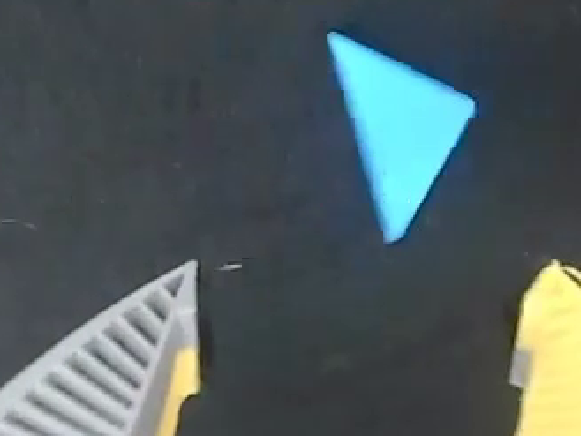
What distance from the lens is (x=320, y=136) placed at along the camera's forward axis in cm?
17.0

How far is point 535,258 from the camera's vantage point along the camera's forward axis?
0.598 ft

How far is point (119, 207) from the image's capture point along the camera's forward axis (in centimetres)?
17.3

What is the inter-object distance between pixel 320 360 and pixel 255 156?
5.2 cm

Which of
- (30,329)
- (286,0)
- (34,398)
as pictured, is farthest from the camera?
(30,329)

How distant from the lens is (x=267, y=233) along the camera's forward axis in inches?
6.97

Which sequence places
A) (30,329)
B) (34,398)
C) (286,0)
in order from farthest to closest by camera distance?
(30,329), (286,0), (34,398)

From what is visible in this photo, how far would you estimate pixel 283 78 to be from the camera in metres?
0.165

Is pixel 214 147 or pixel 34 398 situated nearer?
pixel 34 398

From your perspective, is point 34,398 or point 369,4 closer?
point 34,398

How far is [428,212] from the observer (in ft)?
0.582

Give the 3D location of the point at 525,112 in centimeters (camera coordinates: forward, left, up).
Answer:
(17.0, -4.9, 2.2)

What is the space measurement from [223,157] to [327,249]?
0.031 meters

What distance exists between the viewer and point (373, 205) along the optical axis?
0.578 feet

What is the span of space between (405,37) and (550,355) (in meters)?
0.080

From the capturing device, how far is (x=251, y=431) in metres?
0.195

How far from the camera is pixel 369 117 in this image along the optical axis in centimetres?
16.8

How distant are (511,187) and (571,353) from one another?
7.5cm

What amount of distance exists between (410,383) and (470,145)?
0.192 ft

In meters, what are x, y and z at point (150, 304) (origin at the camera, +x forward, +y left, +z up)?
(0.114, 0.020, -0.012)

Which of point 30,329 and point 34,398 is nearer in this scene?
point 34,398

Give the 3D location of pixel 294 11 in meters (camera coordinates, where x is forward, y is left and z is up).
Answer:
(0.160, -0.001, 0.042)

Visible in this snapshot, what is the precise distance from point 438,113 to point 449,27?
18 mm
